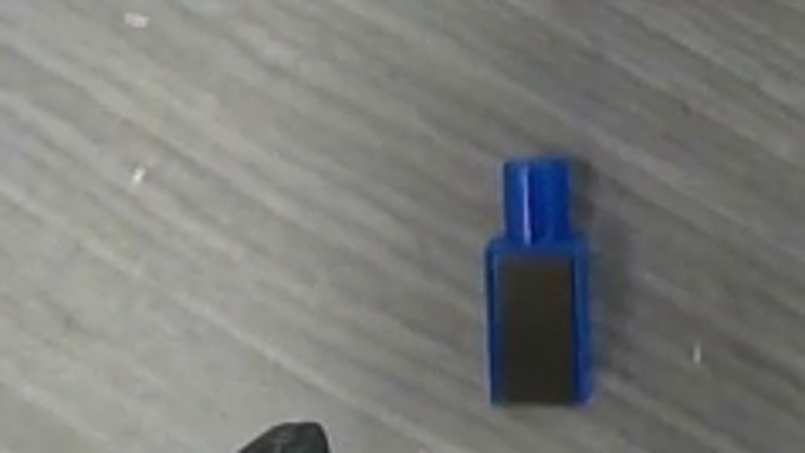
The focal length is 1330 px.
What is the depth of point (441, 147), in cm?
18.7
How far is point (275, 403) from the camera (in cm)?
19.6
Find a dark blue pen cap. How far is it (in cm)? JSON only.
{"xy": [539, 322], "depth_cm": 18.0}
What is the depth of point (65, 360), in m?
0.198
